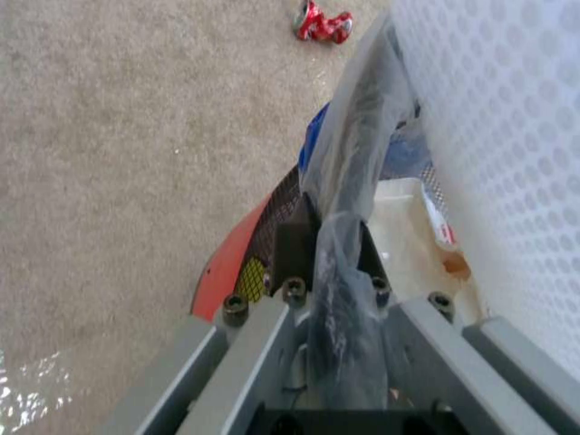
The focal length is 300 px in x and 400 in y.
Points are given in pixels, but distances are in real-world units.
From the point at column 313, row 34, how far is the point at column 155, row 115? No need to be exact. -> It comes to 14 inches.
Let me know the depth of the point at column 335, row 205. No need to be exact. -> It's about 4 inches away.
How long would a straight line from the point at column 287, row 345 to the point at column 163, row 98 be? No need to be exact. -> The distance is about 18 inches.
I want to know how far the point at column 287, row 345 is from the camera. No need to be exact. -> Somewhere near 3 inches.
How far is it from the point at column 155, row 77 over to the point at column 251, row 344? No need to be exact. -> About 18 inches apart.
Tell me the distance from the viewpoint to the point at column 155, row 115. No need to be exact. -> 17 inches from the camera.
